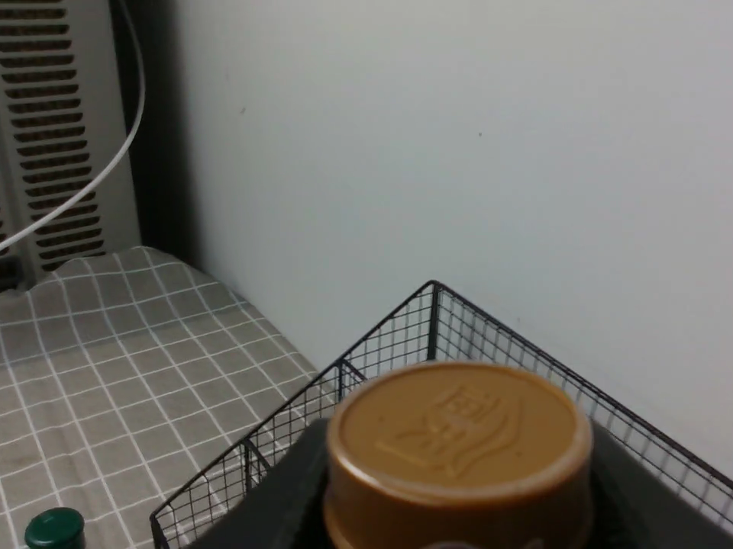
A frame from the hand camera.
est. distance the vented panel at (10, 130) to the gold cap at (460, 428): 87.2 centimetres
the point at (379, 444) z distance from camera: 8.8 centimetres
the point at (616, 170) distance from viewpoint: 40.0 centimetres
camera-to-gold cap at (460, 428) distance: 9.2 centimetres
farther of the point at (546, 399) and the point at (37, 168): The point at (37, 168)
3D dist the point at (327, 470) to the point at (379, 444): 1.0 centimetres
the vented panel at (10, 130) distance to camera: 83.6 centimetres
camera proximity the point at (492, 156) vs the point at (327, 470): The point at (327, 470)
